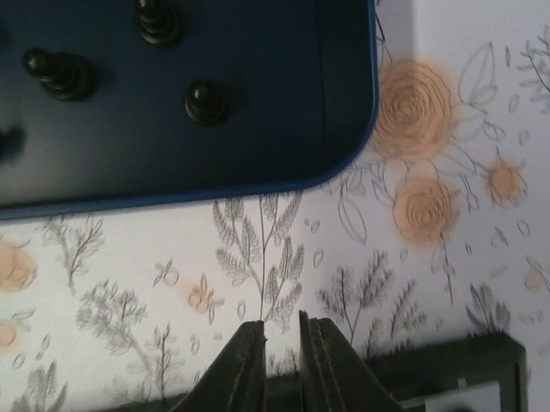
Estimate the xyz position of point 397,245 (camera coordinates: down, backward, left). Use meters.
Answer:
(0.017, -0.153, -0.051)

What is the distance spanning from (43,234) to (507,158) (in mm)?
188

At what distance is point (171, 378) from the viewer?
14.8cm

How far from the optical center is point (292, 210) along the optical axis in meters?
0.146

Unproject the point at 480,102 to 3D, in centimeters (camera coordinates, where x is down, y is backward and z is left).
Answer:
(-4.3, -15.0, -8.5)

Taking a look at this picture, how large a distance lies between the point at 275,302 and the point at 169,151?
2.84 inches

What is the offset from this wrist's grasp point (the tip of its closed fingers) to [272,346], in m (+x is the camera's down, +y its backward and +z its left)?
(0.023, -0.057, 0.005)

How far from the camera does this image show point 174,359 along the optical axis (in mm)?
148

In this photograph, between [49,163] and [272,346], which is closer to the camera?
[49,163]

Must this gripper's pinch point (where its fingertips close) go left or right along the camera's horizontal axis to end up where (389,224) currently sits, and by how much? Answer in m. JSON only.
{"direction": "right", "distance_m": 0.043}

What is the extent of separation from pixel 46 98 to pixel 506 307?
8.09 inches

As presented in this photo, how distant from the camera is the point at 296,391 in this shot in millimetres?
142

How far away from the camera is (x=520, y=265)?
16.2 centimetres

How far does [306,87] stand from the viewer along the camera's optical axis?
13.9cm

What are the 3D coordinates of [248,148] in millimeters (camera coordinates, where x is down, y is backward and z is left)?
(-22, -140, 10)

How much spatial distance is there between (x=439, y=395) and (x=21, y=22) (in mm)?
206

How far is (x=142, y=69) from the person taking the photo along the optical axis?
13.2cm

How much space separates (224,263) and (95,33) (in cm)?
9.4

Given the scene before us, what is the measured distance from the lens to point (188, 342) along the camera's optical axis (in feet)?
0.484

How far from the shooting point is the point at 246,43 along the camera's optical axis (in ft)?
0.443

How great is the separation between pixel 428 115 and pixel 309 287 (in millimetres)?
85

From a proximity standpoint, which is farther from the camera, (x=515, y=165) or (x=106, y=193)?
(x=515, y=165)

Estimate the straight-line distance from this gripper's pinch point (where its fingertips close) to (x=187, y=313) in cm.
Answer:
6.5

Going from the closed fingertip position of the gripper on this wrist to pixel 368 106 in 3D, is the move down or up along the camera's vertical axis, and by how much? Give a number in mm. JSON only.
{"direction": "up", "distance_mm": 65}
